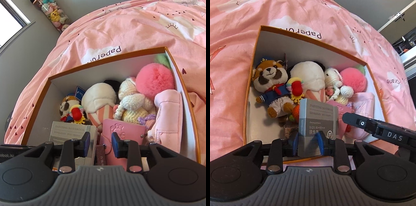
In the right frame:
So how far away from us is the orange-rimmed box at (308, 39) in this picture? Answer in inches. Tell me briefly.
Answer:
Roughly 8.6 in from the viewpoint.
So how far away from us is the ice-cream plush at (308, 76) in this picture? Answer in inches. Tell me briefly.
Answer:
Roughly 9.4 in from the viewpoint.
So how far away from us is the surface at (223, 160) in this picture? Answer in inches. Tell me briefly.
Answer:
Roughly 2.0 in from the viewpoint.
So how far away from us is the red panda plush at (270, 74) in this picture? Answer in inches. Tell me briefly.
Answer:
Roughly 7.9 in from the viewpoint.
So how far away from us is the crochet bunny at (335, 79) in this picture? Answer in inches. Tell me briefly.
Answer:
Roughly 11.5 in from the viewpoint.
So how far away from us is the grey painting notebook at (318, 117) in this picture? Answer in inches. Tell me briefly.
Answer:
Roughly 6.0 in from the viewpoint.
